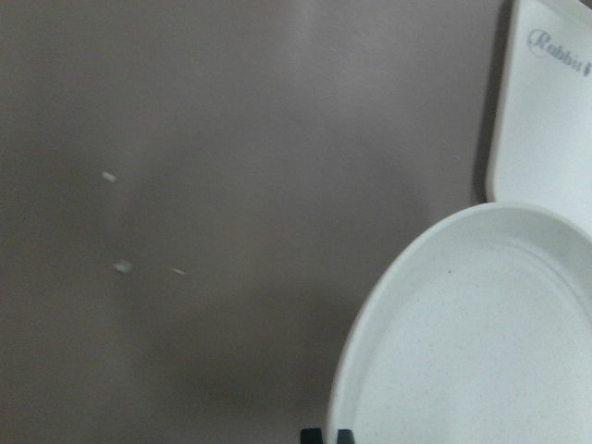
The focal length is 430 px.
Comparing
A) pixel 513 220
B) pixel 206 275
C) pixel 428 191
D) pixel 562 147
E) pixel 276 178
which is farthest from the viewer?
pixel 562 147

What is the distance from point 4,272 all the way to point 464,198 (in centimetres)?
29.2

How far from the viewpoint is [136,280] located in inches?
8.71

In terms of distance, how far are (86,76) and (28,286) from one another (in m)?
0.107

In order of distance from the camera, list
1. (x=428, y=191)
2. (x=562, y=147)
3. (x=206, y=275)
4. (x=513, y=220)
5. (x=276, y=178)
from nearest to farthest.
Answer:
(x=513, y=220)
(x=206, y=275)
(x=276, y=178)
(x=428, y=191)
(x=562, y=147)

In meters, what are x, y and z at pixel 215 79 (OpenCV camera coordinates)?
(-0.047, -0.083, 0.246)

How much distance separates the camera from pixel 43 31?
0.690 feet

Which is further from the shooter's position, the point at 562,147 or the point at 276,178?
the point at 562,147

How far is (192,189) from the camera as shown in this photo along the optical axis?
237 millimetres

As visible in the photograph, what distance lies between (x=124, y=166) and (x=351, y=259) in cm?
14.5

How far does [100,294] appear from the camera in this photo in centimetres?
21.4

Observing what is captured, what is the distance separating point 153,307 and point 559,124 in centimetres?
36.5

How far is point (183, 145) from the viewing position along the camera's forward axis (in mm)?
236

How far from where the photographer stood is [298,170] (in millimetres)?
265

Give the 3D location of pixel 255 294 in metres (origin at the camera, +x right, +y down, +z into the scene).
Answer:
(-0.023, 0.040, 0.248)

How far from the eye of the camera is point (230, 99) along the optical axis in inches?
9.83

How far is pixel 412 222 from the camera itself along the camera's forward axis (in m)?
0.300

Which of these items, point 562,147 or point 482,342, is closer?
point 482,342

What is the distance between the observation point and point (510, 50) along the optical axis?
35.4cm

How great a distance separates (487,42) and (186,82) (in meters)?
0.248

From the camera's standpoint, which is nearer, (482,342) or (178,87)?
(482,342)

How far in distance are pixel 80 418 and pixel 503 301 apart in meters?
0.214

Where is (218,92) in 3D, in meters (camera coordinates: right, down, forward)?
(-0.045, -0.075, 0.247)
